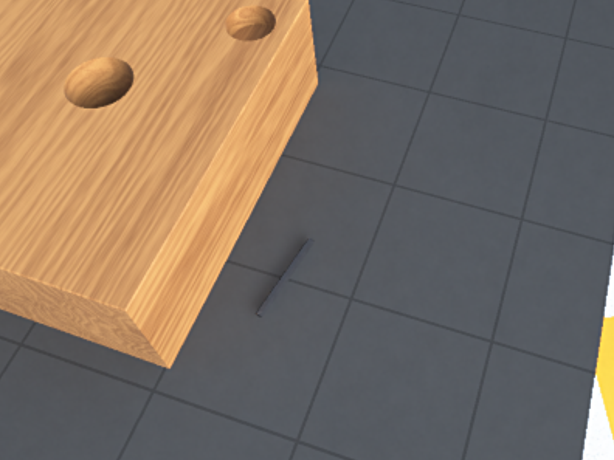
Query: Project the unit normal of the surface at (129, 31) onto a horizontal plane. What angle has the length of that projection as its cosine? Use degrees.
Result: 90°
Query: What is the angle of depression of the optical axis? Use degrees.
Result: 60°
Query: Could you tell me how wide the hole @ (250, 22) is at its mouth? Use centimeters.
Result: 2.0 cm
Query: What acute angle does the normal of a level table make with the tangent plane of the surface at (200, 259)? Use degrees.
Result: 0°
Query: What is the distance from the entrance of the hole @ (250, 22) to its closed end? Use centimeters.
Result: 1.0 cm
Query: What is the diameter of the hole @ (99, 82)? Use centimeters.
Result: 2.5 cm
